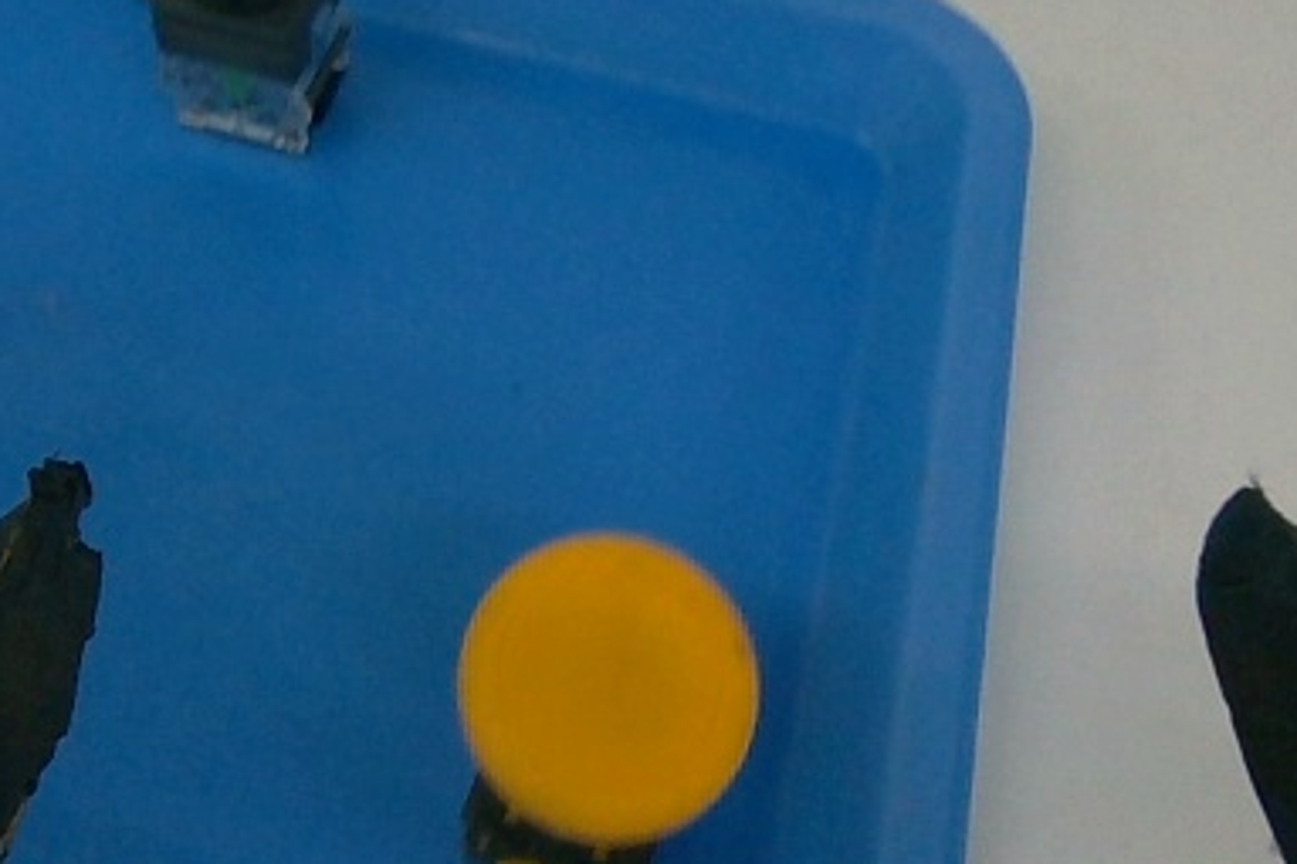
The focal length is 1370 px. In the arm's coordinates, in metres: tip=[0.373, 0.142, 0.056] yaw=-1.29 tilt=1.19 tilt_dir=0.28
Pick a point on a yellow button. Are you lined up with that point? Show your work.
Yellow button: pixel (604, 713)
Going straight down, the gripper lands at: (589, 835)
Gap right in the picture ≈ 0.002 m
Gap up in the picture ≈ 0.014 m
Picture right, in the arm's axes = (cos(yaw), sin(yaw)) = (cos(-1.29), sin(-1.29)) = (0.277, -0.961)
Picture up, in the arm's axes = (-sin(yaw), cos(yaw)) = (0.961, 0.277)
Move = gap right · picture right + gap up · picture up = 0.002 · (0.277, -0.961) + 0.014 · (0.961, 0.277) = (0.014, 0.002) m
Target = tip + move = (0.373, 0.142) + (0.014, 0.002) = (0.387, 0.144) m
Length of the move = √(0.014² + 0.002²) = 0.014 m
Lined up (within 0.02 m)? 0.014 < 0.02, so yes
